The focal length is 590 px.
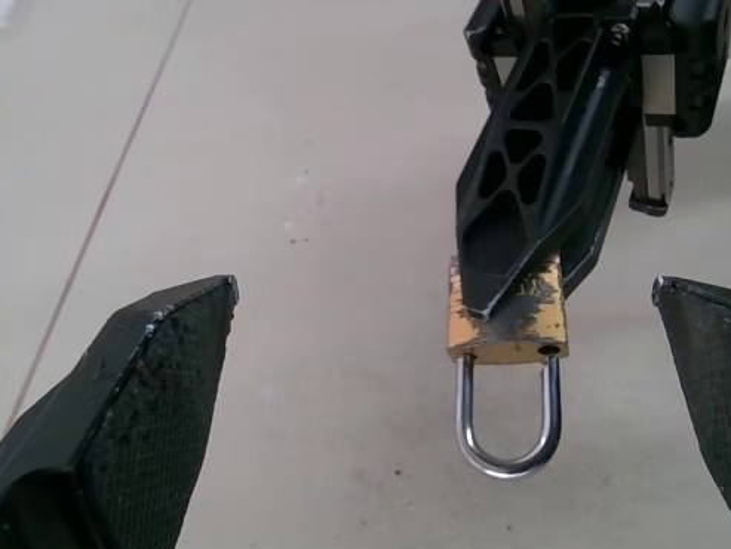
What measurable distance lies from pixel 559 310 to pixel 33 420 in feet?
0.284

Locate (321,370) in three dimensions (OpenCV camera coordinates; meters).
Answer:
(-0.017, 0.037, 0.231)

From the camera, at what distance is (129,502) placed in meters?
0.066

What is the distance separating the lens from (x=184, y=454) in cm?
7.9

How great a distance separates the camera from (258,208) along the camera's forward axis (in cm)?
29.7

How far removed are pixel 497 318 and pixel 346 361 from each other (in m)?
0.126

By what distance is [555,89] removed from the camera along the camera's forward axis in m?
0.123

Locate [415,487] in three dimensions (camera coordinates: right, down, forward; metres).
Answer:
(0.017, 0.072, 0.199)

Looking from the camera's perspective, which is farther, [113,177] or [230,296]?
[113,177]

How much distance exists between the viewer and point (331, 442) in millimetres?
212

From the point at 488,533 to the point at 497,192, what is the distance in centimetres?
12.2

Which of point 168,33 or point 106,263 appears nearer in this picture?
point 106,263

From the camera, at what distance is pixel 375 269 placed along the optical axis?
0.262m

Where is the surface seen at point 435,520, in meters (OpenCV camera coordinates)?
(0.023, 0.080, 0.192)

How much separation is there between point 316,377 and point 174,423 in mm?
154

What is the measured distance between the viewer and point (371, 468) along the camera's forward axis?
0.205m

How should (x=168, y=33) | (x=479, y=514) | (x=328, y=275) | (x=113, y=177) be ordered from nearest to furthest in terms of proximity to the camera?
1. (x=479, y=514)
2. (x=328, y=275)
3. (x=113, y=177)
4. (x=168, y=33)

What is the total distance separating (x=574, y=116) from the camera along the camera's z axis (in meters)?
0.120

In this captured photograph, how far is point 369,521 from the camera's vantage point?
0.633 feet

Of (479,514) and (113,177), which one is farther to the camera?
(113,177)

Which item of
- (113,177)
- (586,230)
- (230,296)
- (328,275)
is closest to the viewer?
(230,296)

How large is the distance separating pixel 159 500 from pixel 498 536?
14.4cm

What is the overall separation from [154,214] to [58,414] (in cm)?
25.2
